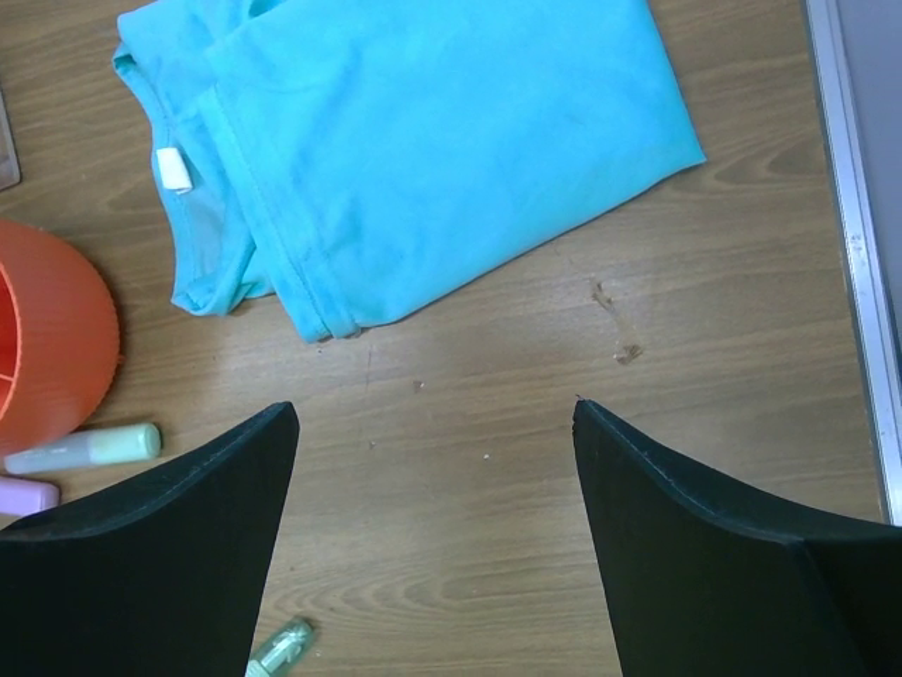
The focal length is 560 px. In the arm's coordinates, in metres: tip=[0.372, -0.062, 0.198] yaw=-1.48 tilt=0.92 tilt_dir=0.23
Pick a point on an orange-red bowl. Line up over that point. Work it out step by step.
Orange-red bowl: pixel (58, 310)
Going straight down, the gripper lands at: (500, 384)
Offset right in the image ≈ -0.240 m
Offset up in the image ≈ 0.044 m
Image right, in the arm's axes = (cos(yaw), sin(yaw)) = (cos(-1.48), sin(-1.48)) = (0.091, -0.996)
Image up, in the arm's axes = (-sin(yaw), cos(yaw)) = (0.996, 0.091)
Move = offset right · image right + offset up · image up = -0.240 · (0.091, -0.996) + 0.044 · (0.996, 0.091) = (0.022, 0.243) m
New position = tip + move = (0.372, -0.062) + (0.022, 0.243) = (0.394, 0.181) m
Distance to move = √(0.022² + 0.243²) = 0.244 m
Lined up to begin with (within 0.02 m)? 0.244 ≥ 0.02, so no
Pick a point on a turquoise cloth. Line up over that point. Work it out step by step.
Turquoise cloth: pixel (384, 148)
Going straight down, the gripper lands at: (500, 384)
Offset right in the image ≈ -0.064 m
Offset up in the image ≈ 0.138 m
Image right, in the arm's axes = (cos(yaw), sin(yaw)) = (cos(-1.48), sin(-1.48)) = (0.091, -0.996)
Image up, in the arm's axes = (-sin(yaw), cos(yaw)) = (0.996, 0.091)
Move = offset right · image right + offset up · image up = -0.064 · (0.091, -0.996) + 0.138 · (0.996, 0.091) = (0.132, 0.076) m
New position = tip + move = (0.372, -0.062) + (0.132, 0.076) = (0.504, 0.014) m
Distance to move = √(0.132² + 0.076²) = 0.152 m
Lined up to begin with (within 0.02 m)? 0.152 ≥ 0.02, so no
